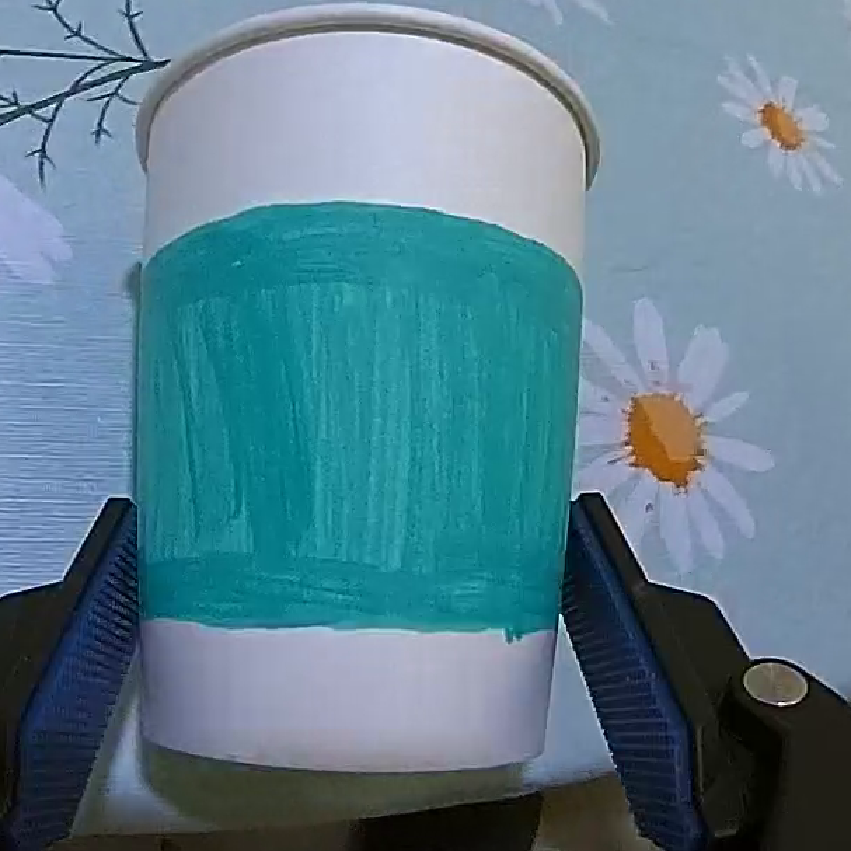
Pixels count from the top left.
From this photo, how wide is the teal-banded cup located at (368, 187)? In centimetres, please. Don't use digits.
Six centimetres.
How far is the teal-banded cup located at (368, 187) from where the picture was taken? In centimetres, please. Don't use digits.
Ten centimetres.
